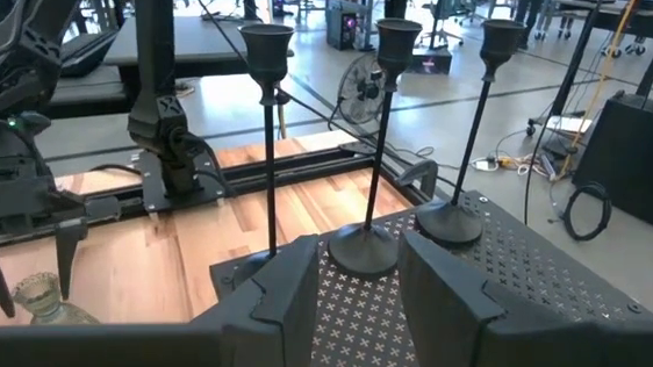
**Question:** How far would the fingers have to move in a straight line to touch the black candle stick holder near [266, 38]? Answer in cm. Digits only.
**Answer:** 14.9

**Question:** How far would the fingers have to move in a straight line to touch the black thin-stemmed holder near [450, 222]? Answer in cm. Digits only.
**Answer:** 29.0

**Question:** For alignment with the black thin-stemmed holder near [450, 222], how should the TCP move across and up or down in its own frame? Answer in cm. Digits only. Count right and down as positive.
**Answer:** [11.2, 11.4]

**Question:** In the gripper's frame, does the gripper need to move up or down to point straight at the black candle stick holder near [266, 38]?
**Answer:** up

